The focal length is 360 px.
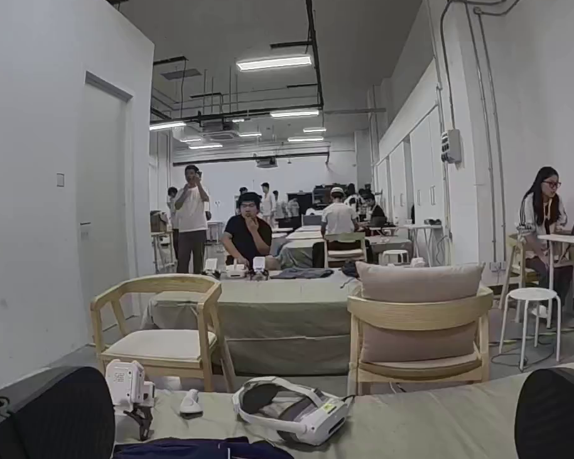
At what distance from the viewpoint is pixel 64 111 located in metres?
2.375

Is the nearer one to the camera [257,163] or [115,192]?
[115,192]

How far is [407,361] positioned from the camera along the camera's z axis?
1.170 meters

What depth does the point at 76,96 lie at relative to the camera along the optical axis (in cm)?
249.6

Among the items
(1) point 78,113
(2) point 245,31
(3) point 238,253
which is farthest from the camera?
(2) point 245,31

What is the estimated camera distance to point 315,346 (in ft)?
6.779

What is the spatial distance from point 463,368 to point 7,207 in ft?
8.631

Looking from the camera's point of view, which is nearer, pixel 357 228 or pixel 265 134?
pixel 357 228

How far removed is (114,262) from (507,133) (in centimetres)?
421.7

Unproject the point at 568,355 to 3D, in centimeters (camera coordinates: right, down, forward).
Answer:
(180.8, 86.9, 176.8)

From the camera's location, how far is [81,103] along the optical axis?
101.78 inches

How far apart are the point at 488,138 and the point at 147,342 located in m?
3.596

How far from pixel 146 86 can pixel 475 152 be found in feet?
12.145

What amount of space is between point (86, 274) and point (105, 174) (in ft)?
3.072

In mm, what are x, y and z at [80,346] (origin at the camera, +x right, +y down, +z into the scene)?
(-1688, 971, 2530)

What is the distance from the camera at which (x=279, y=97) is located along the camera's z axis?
8.055 meters

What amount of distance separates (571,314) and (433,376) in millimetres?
2240

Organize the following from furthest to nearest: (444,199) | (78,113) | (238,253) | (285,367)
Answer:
(444,199) → (238,253) → (78,113) → (285,367)

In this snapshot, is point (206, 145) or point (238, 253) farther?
point (206, 145)

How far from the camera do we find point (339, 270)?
10.199 feet

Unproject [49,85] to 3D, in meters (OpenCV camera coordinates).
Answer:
(-1.797, -1.025, 2.155)

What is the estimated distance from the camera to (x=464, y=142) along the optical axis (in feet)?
11.745

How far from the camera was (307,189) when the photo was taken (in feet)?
24.591
